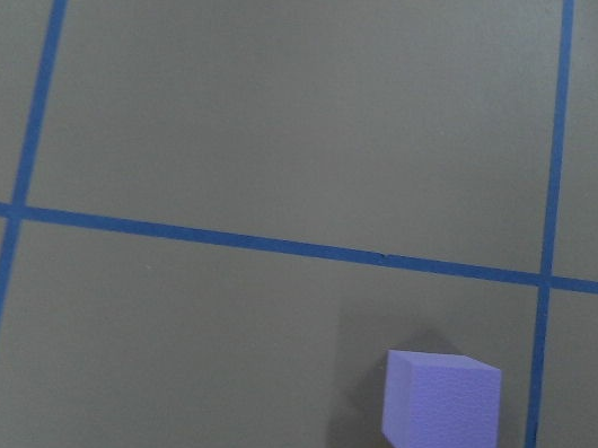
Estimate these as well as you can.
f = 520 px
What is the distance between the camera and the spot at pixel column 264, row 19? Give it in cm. 41.4 centimetres.
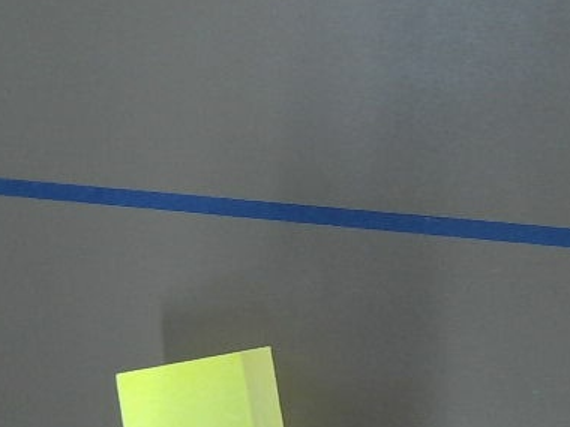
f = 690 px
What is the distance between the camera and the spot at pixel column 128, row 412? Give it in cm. 32.1 centimetres.
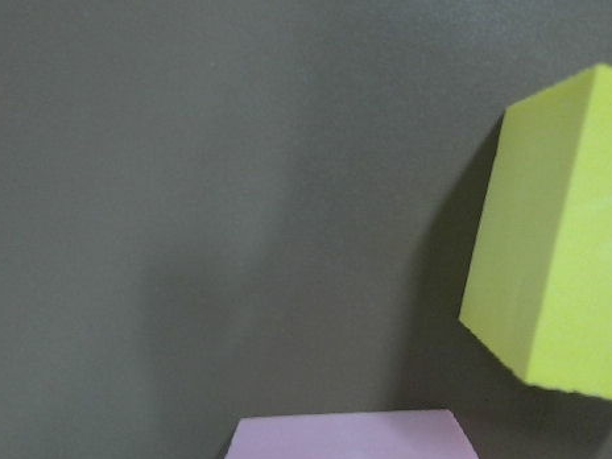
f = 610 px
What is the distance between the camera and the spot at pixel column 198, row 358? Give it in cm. 18.1 centimetres.
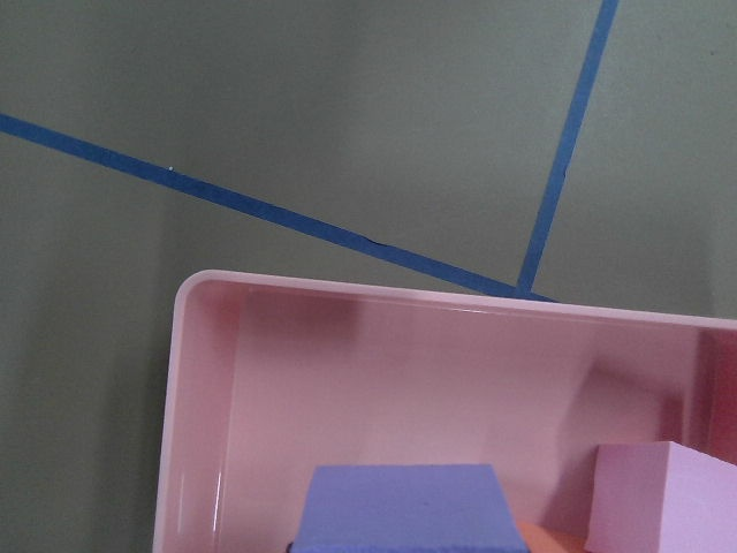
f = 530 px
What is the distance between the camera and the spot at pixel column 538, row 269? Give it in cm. 33.3 centimetres.
